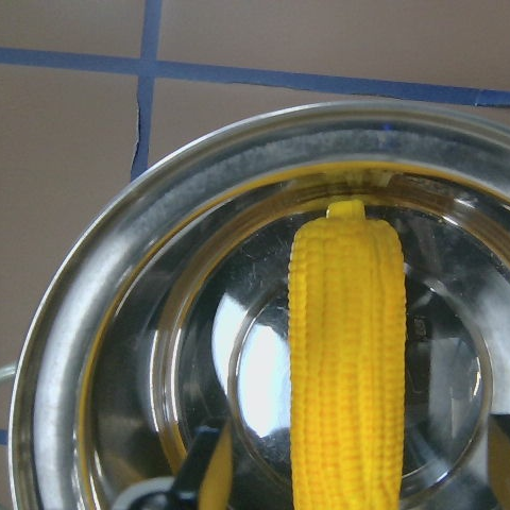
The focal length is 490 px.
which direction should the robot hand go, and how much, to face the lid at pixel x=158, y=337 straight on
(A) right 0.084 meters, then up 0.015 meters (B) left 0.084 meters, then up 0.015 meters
B
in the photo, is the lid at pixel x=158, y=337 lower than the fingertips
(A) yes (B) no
B
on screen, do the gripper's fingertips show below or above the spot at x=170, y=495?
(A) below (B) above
B
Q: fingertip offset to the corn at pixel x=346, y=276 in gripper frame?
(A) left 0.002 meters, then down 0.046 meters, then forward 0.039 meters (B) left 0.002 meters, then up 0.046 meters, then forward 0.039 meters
B
